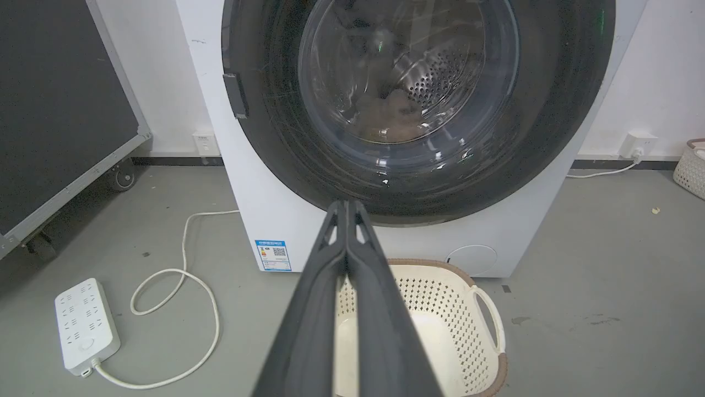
Give the pixel coordinates of the holed steel drum. x=435, y=77
Where in the image do you see the black wheeled case, and how far from the camera (in metres)? x=54, y=100, 0.703 metres
